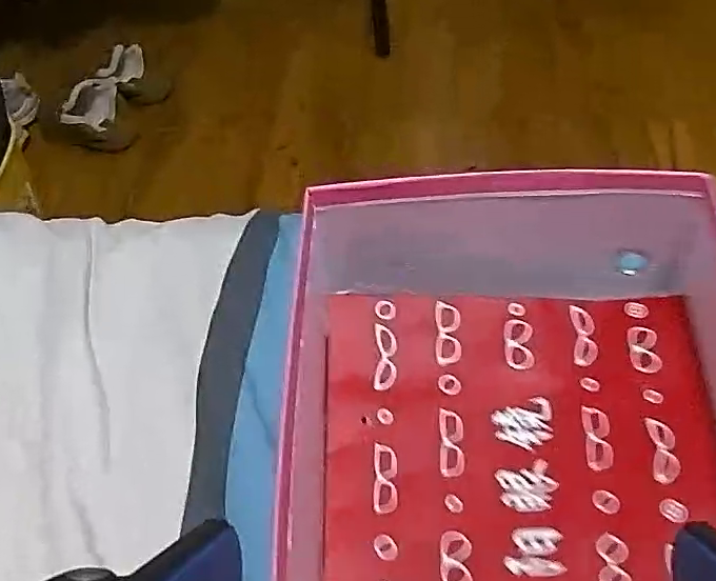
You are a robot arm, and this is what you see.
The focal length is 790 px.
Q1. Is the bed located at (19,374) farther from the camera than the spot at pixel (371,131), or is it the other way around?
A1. It would be the spot at pixel (371,131).

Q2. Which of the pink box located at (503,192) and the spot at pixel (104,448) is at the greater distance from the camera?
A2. It's the spot at pixel (104,448).

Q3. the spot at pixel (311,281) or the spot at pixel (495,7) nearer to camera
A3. Pretty sure it's the spot at pixel (311,281).

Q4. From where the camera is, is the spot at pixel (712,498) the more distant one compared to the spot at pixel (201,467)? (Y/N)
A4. N.

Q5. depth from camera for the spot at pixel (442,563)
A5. The depth is 360 mm.

